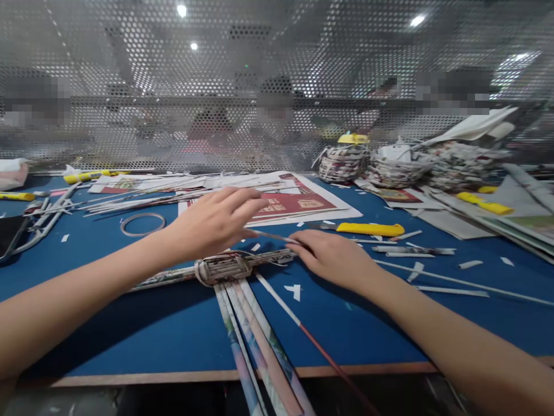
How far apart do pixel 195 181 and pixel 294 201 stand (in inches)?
11.52

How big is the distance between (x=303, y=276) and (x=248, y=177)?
43.0 centimetres

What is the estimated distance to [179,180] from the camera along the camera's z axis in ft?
1.663

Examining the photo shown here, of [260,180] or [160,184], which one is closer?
[160,184]

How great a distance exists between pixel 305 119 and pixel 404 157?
1.146m

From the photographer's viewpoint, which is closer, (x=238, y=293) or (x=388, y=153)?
(x=238, y=293)

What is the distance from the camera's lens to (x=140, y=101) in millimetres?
3586

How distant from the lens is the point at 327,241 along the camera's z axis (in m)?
0.245

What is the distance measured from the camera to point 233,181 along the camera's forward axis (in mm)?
568

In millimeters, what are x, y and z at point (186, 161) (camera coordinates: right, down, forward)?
(-346, -239, 657)

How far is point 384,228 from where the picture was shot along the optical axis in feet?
1.474

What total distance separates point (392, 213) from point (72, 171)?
36.29 inches

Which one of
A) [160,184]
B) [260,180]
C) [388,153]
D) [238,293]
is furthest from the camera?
[388,153]

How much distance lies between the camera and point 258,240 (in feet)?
1.164

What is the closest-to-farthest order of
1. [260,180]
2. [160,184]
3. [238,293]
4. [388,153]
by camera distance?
[238,293], [160,184], [260,180], [388,153]

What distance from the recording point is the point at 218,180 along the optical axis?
21.78 inches

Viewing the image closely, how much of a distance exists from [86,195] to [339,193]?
706 millimetres

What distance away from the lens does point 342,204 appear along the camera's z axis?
525mm

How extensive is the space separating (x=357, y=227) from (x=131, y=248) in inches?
16.14

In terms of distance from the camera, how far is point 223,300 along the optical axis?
0.757 feet

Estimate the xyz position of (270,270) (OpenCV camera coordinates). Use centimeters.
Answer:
(-1.2, 12.5, 29.3)

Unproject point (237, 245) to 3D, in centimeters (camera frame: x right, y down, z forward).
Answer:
(-7.0, 8.9, 33.0)
